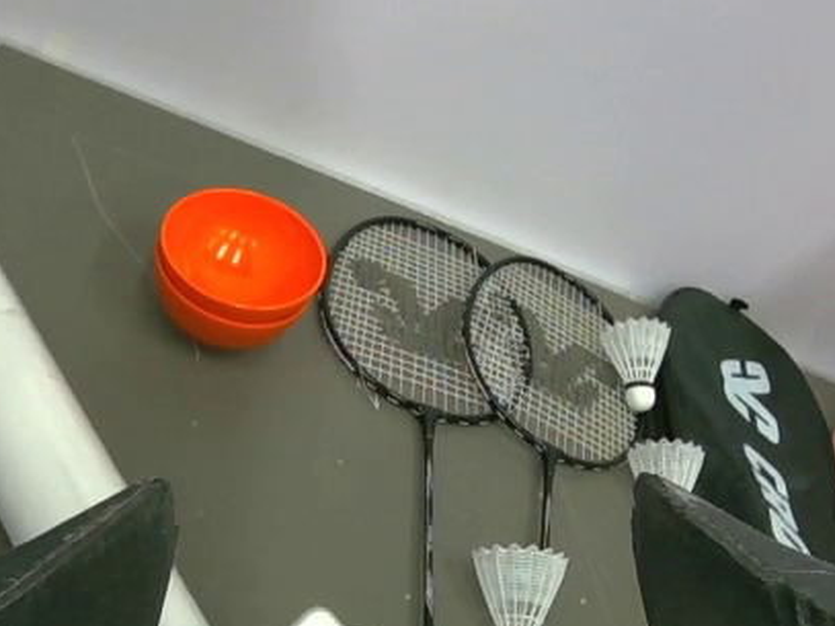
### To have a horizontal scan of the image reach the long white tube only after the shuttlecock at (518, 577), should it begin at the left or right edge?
Right

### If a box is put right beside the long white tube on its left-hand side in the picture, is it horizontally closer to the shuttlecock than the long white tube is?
No

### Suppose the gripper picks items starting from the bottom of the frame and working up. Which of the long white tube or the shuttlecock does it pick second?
The long white tube

